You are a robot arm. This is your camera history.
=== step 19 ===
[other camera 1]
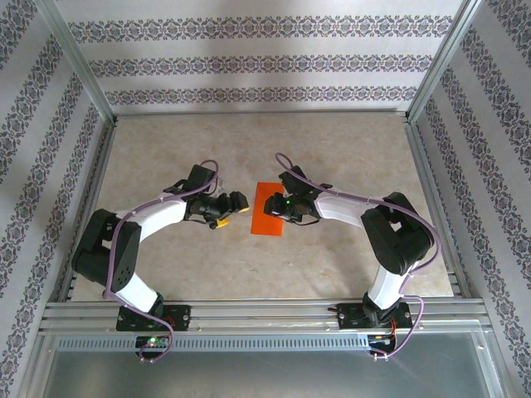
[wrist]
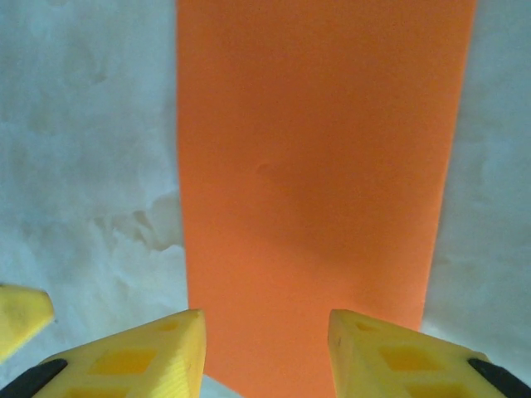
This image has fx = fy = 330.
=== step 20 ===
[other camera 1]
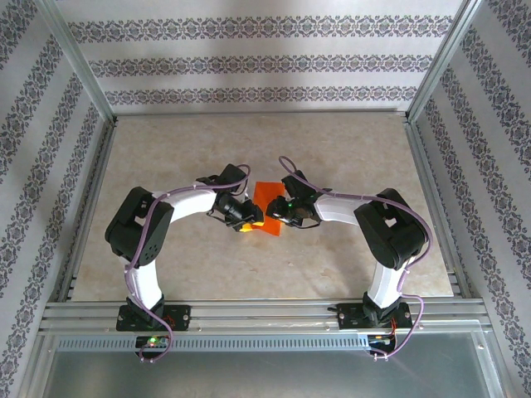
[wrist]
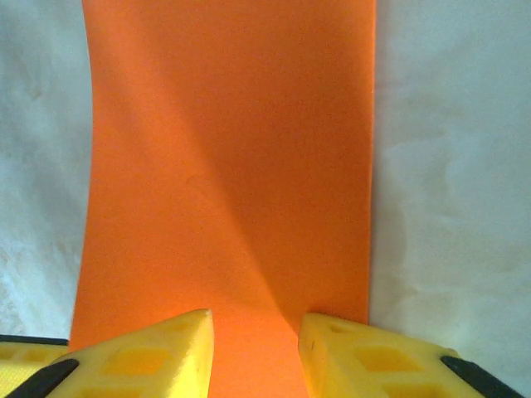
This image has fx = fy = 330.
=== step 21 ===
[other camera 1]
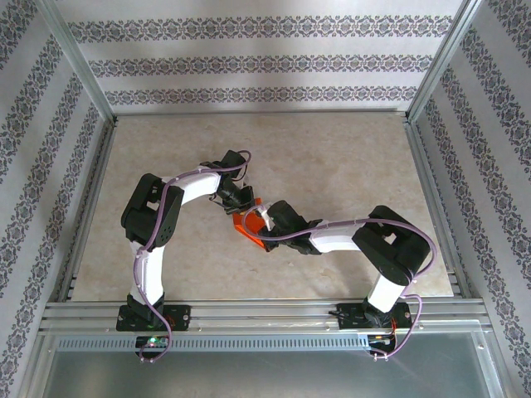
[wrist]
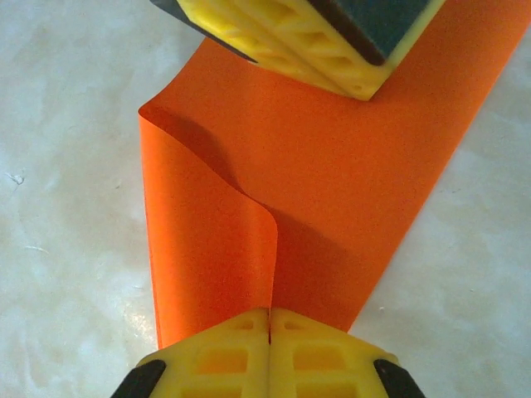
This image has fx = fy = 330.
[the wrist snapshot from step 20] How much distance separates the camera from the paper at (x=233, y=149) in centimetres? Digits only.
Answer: 9.1
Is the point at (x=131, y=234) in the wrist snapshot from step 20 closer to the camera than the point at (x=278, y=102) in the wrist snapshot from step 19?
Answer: no
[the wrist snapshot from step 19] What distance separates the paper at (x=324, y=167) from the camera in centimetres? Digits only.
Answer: 10.6
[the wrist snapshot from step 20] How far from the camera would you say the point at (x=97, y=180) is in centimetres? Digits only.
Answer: 13.0
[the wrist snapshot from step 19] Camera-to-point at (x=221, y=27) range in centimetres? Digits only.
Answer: 11.5
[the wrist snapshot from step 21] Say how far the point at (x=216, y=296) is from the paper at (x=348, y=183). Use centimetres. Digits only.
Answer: 5.3
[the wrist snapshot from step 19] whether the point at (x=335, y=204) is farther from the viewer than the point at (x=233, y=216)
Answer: no
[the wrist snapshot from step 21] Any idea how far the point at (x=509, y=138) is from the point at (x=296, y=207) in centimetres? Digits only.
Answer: 6.5
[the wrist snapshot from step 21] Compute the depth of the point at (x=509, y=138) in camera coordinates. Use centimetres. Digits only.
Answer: 9.4
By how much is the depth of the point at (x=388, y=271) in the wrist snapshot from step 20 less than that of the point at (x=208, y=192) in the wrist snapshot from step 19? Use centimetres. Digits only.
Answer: 6.0
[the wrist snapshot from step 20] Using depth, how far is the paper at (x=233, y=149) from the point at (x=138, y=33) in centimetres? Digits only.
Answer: 4.8
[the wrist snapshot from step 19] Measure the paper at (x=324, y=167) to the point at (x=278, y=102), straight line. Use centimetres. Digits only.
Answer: 2.7
